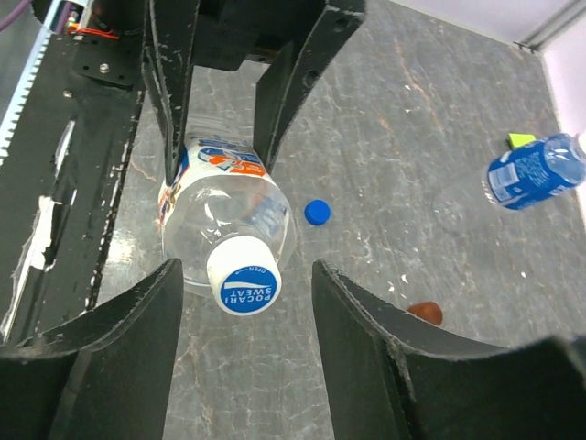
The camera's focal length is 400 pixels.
Trimming a strip off just one side edge, which side, left or right, would you crop to cut out the bottle at [543, 169] but keep the blue cap at [317, 210]?
[a] right [b] left
a
If someone looks at this photo as it is, which side, left or right, should they search for the bottle at [543, 169]?
[a] right [b] left
a
